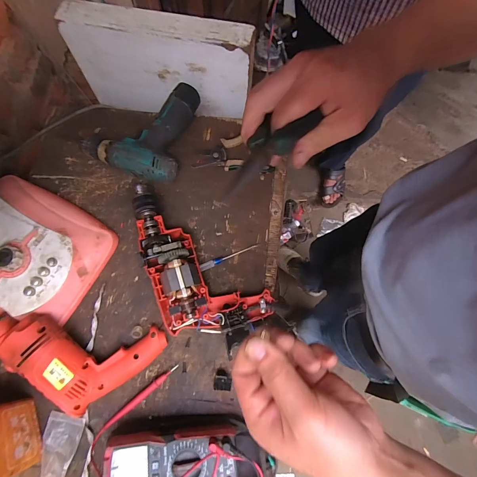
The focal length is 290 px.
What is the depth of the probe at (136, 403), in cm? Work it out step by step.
Edges: (94, 438), (178, 364)
Actual size ≈ 17.8 cm
Size in the image = √((178 - 94)² + (438 - 364)²) = 112 px
Distance from the camera = focal length · actual size / size in the image = 290 · 17.8 / 112 = 46.1 cm
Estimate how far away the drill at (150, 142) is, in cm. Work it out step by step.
Edges: (91, 156), (198, 92)
Actual size ≈ 23.9 cm
Size in the image = √((198 - 91)² + (156 - 92)²) = 125 px
Distance from the camera = focal length · actual size / size in the image = 290 · 23.9 / 125 = 55.4 cm
